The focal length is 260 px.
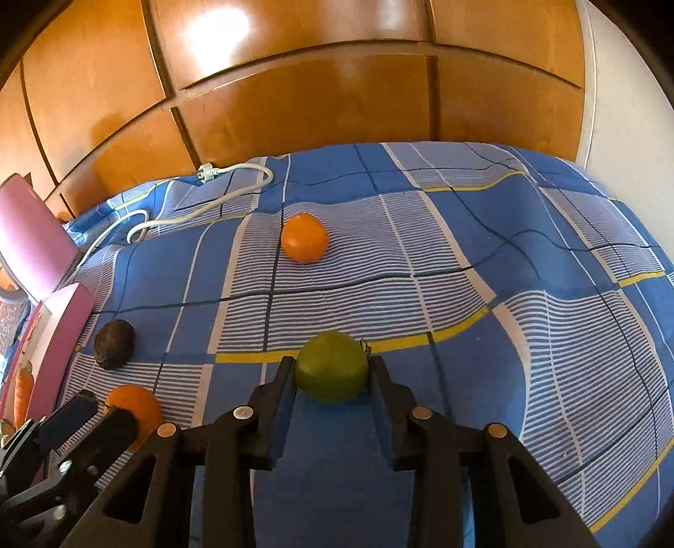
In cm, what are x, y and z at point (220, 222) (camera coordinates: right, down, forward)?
(-10.6, -6.9, 22.9)

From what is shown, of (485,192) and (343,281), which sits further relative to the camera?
(485,192)

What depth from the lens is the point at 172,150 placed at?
31.8 cm

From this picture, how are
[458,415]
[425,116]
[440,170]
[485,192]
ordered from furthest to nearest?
1. [425,116]
2. [440,170]
3. [485,192]
4. [458,415]

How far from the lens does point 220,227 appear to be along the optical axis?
0.224 m

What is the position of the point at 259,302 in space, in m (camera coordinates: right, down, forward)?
(-0.047, 0.006, 0.166)

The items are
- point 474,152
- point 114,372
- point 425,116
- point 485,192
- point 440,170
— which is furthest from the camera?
point 425,116

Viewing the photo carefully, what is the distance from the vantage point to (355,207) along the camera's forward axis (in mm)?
220

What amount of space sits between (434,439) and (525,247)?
0.134 meters

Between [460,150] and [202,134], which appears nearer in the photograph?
[460,150]

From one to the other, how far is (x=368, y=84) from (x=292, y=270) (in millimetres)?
304

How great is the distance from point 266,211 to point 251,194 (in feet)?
0.165

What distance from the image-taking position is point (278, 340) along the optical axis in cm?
14.5

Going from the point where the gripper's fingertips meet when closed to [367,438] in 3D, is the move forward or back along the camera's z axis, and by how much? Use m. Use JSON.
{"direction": "back", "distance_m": 0.028}

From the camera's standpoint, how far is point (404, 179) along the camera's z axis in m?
0.241

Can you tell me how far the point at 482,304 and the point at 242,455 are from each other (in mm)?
133

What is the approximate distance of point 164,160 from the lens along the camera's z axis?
327mm

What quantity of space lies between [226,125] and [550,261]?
0.422 m

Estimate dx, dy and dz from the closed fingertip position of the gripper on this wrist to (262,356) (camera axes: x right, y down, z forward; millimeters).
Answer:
(-40, -1, 11)

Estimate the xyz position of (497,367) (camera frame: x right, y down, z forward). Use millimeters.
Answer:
(70, 31, 90)

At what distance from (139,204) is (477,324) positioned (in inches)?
19.58

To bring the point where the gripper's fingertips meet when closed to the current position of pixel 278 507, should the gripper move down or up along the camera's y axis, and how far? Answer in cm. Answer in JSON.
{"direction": "down", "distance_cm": 5.6}

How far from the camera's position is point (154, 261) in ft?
0.692

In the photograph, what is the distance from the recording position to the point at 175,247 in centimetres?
21.8

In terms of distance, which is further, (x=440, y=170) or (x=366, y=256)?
(x=440, y=170)

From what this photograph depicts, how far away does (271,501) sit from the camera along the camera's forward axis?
85 mm

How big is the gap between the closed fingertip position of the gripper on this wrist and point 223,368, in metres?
0.065
